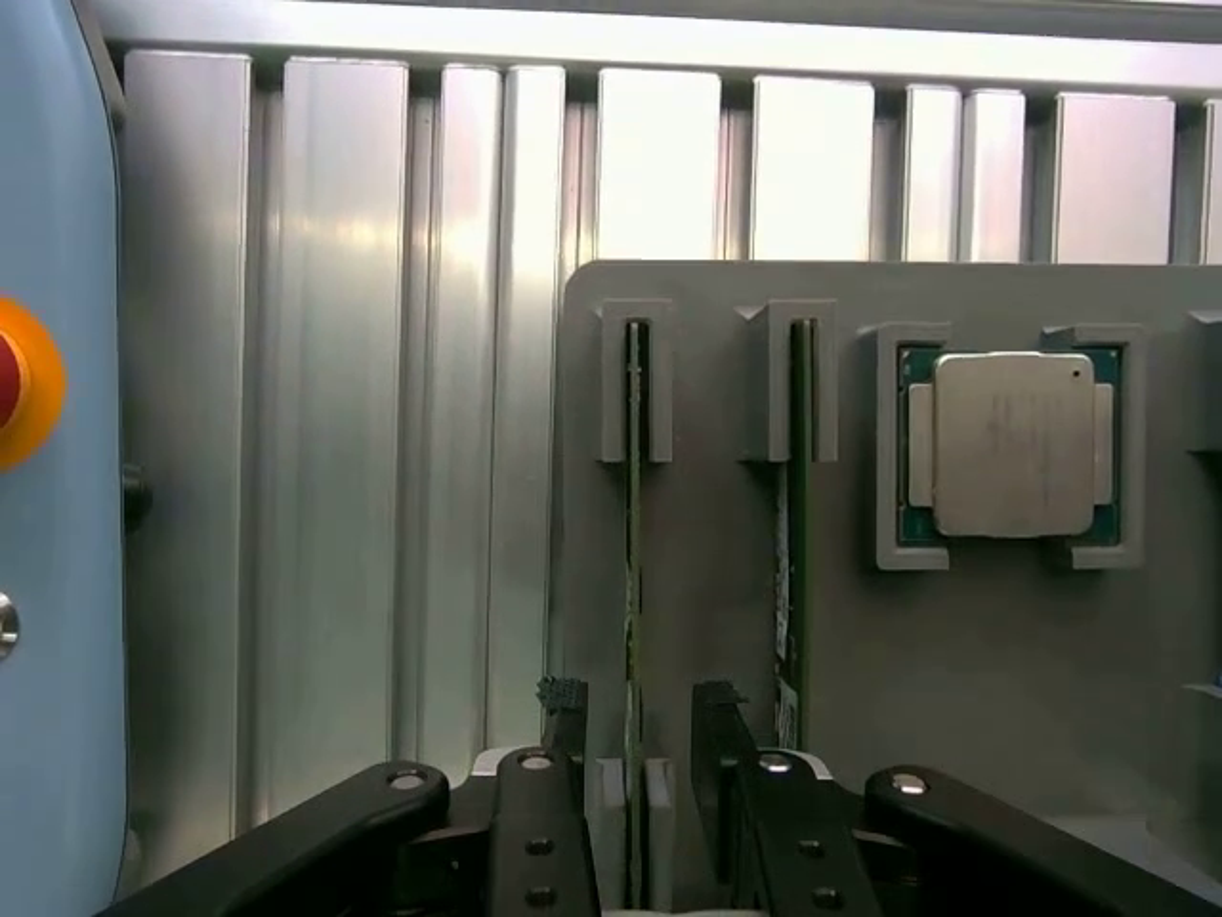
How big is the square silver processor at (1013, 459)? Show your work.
Actual size ≈ 4.3 cm
Edge pixels: (1013, 352), (1013, 537)
Size in the image = 537 - 352 = 185 px
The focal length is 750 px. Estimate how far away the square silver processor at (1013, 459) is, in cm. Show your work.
Depth = focal length * actual size / size in the image = 750 * 4.3 / 185 = 17.4 cm
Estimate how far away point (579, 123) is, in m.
0.19
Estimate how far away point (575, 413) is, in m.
0.19
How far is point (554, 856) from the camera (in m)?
0.08
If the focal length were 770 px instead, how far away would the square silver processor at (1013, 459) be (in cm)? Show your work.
Depth = focal length * actual size / size in the image = 770 * 4.3 / 185 = 17.9 cm
